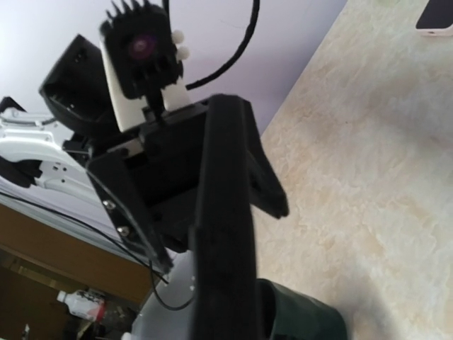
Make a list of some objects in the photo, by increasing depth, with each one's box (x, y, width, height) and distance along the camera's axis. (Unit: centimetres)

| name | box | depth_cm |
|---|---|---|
| dark green cup | [257, 279, 91, 61] | 27.1 |
| plastic bottle | [57, 290, 79, 42] | 94.6 |

